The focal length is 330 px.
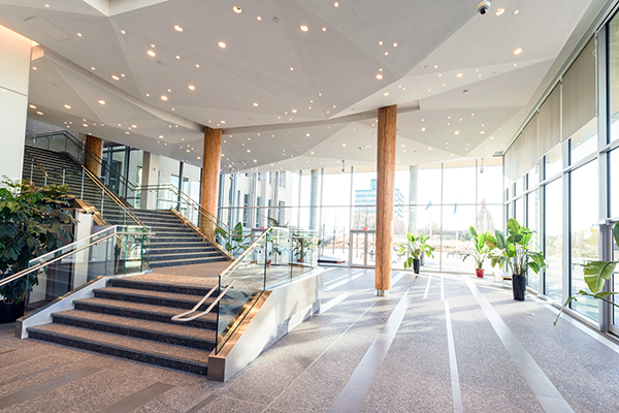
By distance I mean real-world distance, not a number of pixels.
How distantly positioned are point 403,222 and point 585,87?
10232 millimetres

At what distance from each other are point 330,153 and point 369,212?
4570 mm

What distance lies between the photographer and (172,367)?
12.6 ft

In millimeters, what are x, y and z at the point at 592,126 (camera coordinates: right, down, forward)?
(5471, -1545, 6348)

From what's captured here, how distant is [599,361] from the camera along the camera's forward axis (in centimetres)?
437

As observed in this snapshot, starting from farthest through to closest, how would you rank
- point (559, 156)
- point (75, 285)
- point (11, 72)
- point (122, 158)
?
point (122, 158) > point (559, 156) > point (11, 72) > point (75, 285)

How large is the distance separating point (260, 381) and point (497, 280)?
1236 cm

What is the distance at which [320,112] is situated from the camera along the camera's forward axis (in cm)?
903

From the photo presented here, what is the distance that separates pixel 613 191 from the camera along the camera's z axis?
18.4ft

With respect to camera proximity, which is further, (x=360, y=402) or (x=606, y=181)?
(x=606, y=181)

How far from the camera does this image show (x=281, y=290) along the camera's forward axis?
198 inches

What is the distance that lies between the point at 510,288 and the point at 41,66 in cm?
1451

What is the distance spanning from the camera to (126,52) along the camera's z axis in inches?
255

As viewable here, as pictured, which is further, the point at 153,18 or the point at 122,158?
the point at 122,158

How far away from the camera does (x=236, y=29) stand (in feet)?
18.3

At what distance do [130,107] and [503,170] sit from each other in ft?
48.0

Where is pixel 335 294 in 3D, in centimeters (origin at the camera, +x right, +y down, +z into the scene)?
(70, 234, 871)

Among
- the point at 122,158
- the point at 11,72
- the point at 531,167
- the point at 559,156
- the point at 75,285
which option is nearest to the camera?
the point at 75,285

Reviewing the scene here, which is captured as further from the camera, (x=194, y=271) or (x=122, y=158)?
(x=122, y=158)

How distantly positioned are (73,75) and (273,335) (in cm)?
816

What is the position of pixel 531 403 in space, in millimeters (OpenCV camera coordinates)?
(2142, 1894, 3166)

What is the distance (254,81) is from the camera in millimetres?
7465

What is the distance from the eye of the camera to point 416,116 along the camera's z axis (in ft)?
30.5
